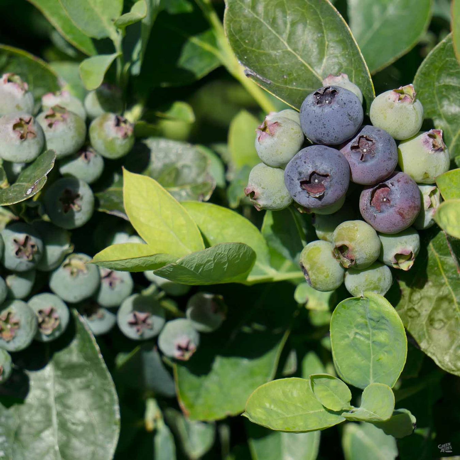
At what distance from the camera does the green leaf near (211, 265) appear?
Approximately 0.193 m.
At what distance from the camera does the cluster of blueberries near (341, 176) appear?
Approximately 0.181 m.
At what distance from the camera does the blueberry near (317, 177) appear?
Approximately 0.180 m.
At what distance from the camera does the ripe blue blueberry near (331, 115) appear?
Approximately 0.184 m.
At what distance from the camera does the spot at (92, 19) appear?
Approximately 0.237 m.
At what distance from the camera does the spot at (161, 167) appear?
Approximately 0.248 m.
